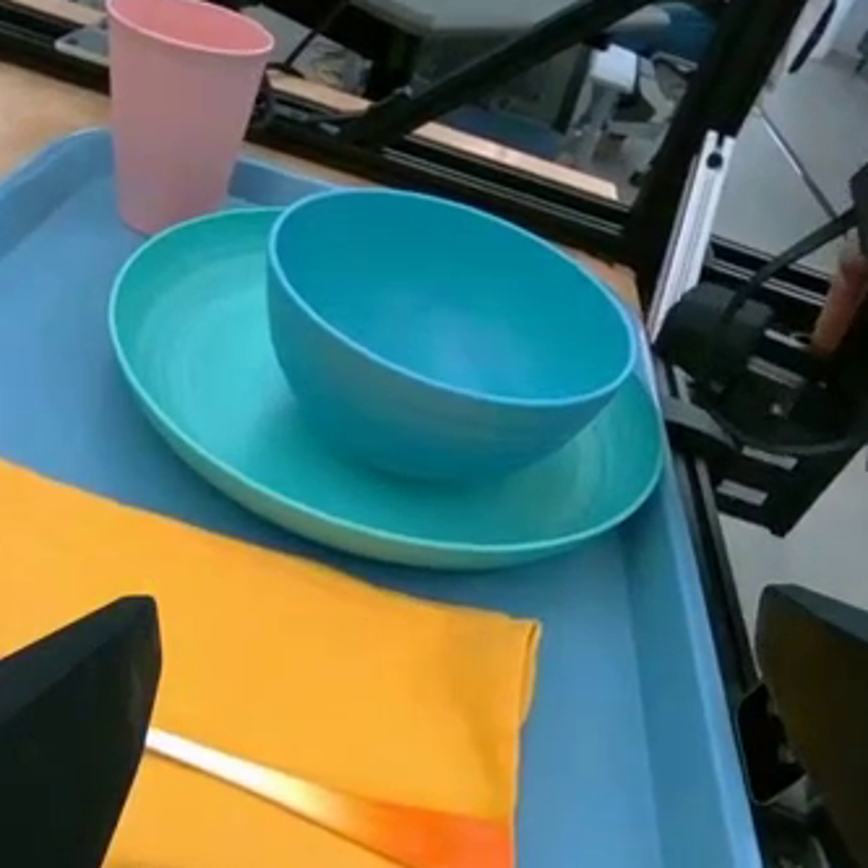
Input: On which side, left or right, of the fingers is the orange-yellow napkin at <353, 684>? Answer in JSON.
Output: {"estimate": "left"}
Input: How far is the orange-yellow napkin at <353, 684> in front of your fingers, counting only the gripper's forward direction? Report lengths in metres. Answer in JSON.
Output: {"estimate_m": 0.14}
